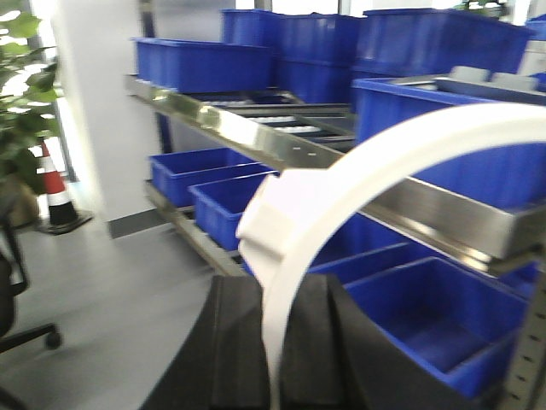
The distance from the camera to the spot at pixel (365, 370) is 0.07 m.
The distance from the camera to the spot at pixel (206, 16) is 2.39 m.
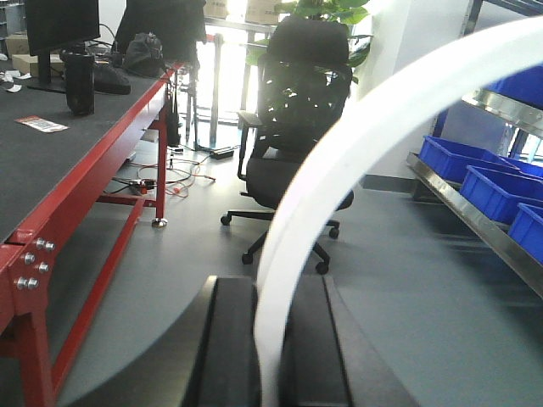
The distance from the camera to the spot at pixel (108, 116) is 1.31 m.
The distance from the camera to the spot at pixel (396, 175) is 2.91 m.
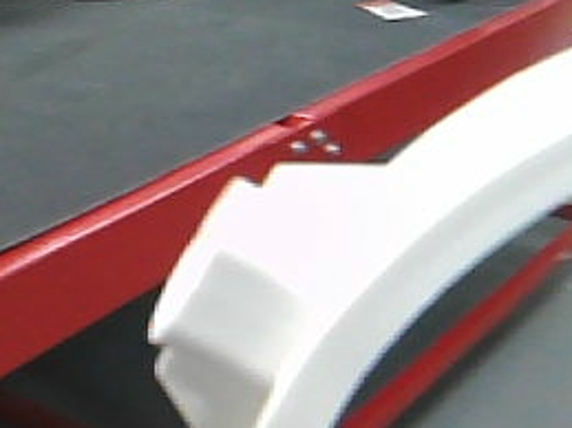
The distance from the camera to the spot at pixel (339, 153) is 1.29 m.
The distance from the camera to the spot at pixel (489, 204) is 0.10 m.
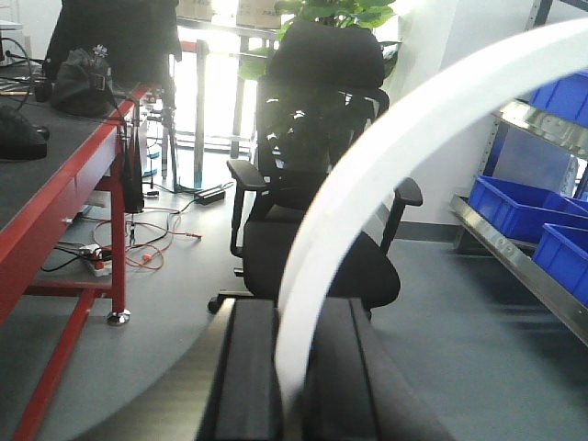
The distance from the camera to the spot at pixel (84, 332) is 1.59 m.
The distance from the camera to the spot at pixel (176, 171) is 2.60 m.
